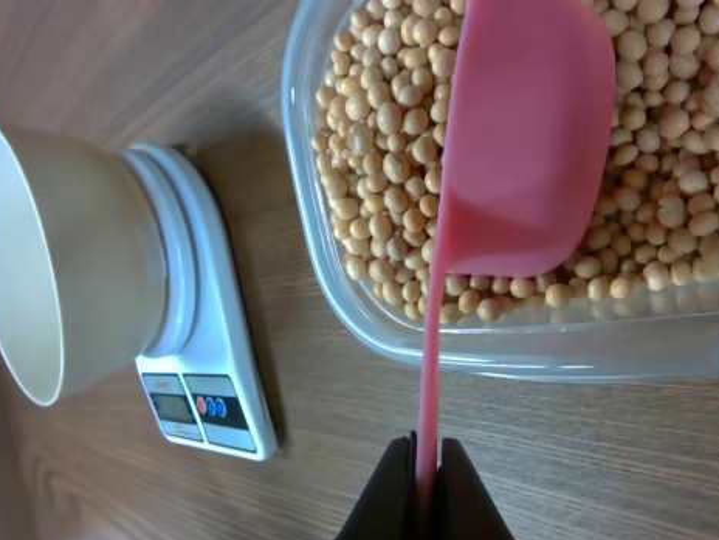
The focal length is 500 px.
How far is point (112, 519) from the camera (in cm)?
59.4
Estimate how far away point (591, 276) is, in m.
0.13
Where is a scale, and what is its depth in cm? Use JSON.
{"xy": [196, 365], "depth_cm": 33.7}
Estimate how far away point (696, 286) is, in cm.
11.6
